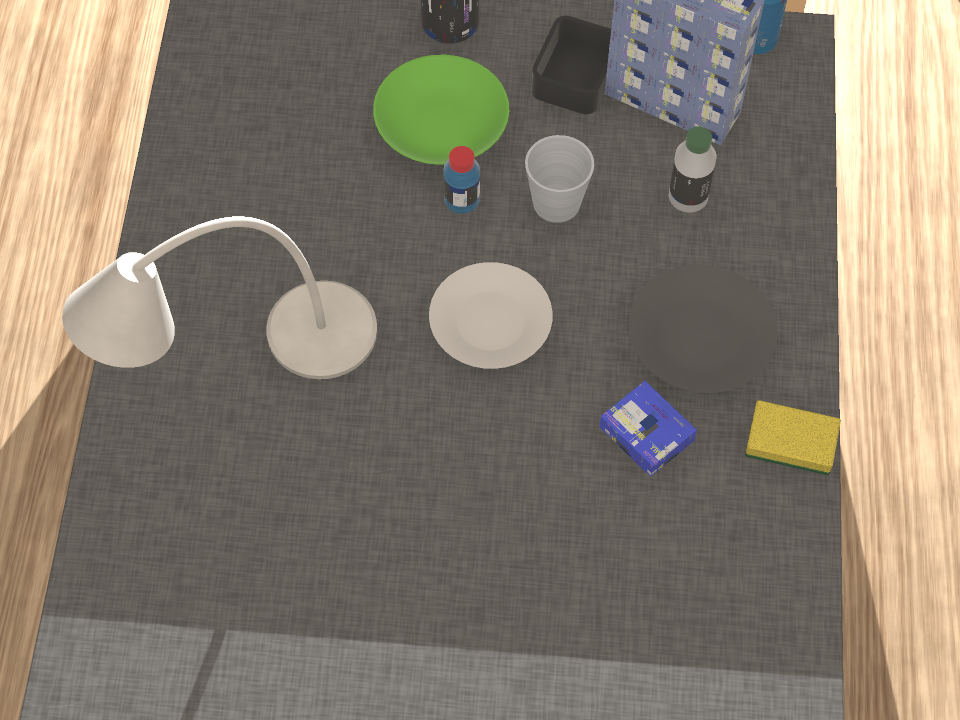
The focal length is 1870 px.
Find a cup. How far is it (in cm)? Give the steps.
Location: (558, 176)
Endpoints: (554, 136), (571, 218)
Apparent span = √((571 - 554)² + (218 - 136)²) = 84 px
Actual span ≈ 10.1 cm
Distance = focal length · actual span / apparent span = 1870 · 10.1 / 84 = 224.8 cm
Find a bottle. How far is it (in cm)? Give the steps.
Location: (693, 171)
Endpoints: (673, 165), (712, 172)
Apparent span = √((712 - 673)² + (172 - 165)²) = 40 px
Actual span ≈ 4.7 cm
Distance = focal length · actual span / apparent span = 1870 · 4.7 / 40 = 219.7 cm
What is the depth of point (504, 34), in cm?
241.3
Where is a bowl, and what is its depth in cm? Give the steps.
Location: (440, 108)
Endpoints: (376, 124), (505, 92)
Apparent span = √((505 - 376)² + (124 - 92)²) = 133 px
Actual span ≈ 16.6 cm
Distance = focal length · actual span / apparent span = 1870 · 16.6 / 133 = 233.4 cm
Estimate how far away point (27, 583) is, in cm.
272.6
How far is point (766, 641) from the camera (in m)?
2.011
